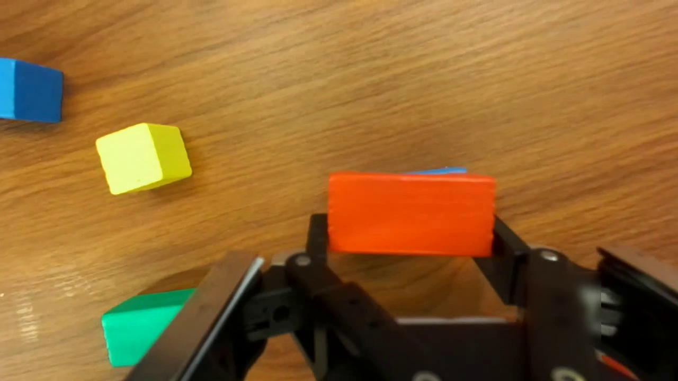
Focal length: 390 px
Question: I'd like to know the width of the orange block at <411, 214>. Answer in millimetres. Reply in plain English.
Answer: Width-wise, the orange block at <411, 214> comes in at 31mm.

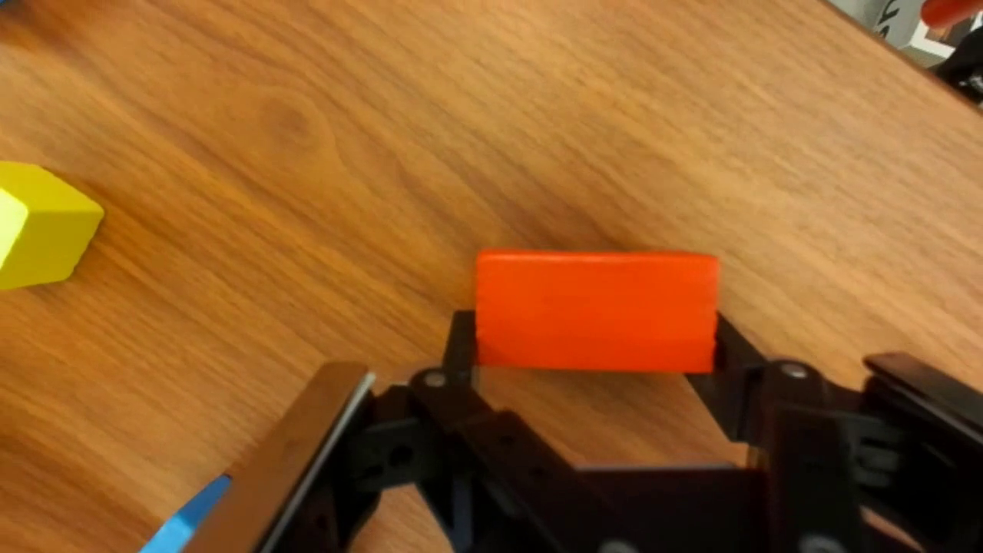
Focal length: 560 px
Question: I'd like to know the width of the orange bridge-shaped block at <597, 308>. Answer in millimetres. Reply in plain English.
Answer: Width-wise, the orange bridge-shaped block at <597, 308> comes in at 31mm.

